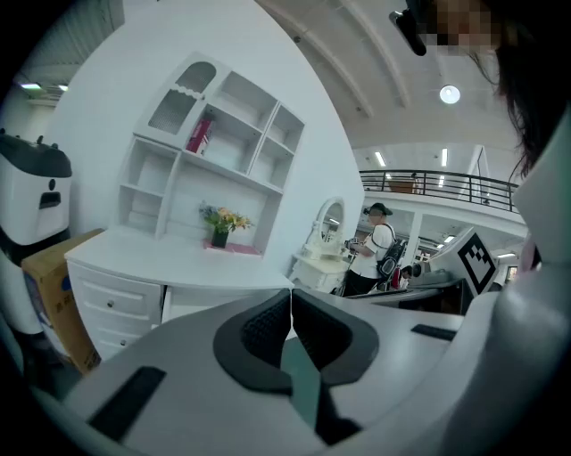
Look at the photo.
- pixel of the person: (376, 249)
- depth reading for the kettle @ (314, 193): Not in the image.
